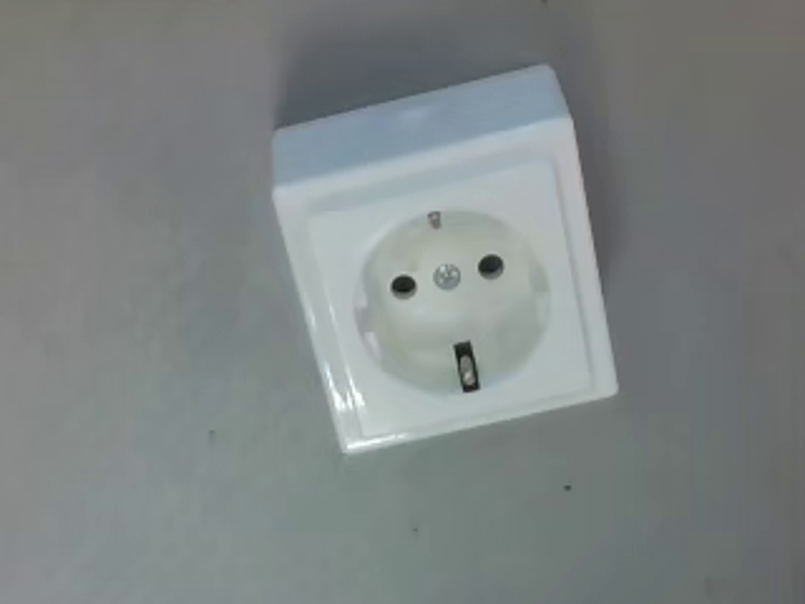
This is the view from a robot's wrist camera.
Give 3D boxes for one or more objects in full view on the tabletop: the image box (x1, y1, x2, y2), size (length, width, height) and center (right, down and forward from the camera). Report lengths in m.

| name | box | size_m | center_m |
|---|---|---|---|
| white power socket | [274, 65, 616, 453] | [0.061, 0.060, 0.051] | [0.009, -0.011, 0.334] |

